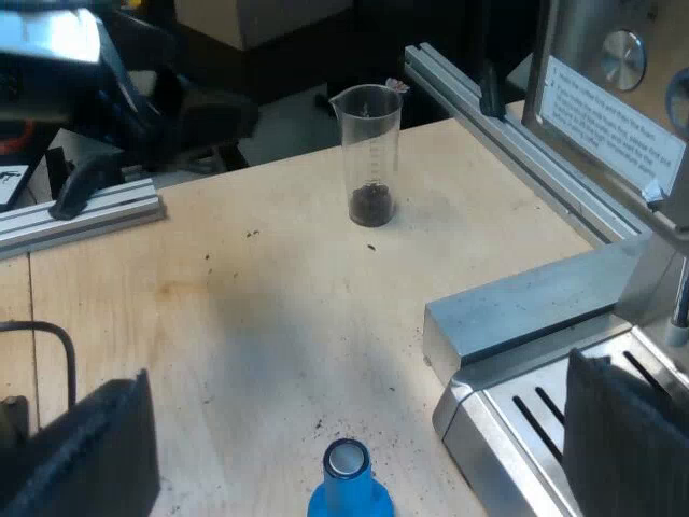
How far from the camera would you say the shiny metal machine at (538, 312) is? Reply in plain English.
That's 43.3 centimetres.
What's nearer the camera in this picture, the spot at (630, 37) or the blue tamper at (347, 487)? Reply in plain English.
It's the spot at (630, 37).
Tell me how far into the scene the spot at (547, 315) sits, measured from the camera. Reply in plain English.
43.2 centimetres, roughly.
What distance separates the spot at (552, 307) from the camera? Reply in plain English.
Maybe 43.7 centimetres.
Could you estimate how far the spot at (80, 378) is from the camera? Reply in plain English.
That's 46.9 centimetres.
Going by depth from the camera, is the spot at (334, 431) the nearer one relative to the spot at (559, 85)? Return a boolean.
false
What's the camera's distance to the spot at (349, 422)? Reply in plain English.
That's 43.5 centimetres.
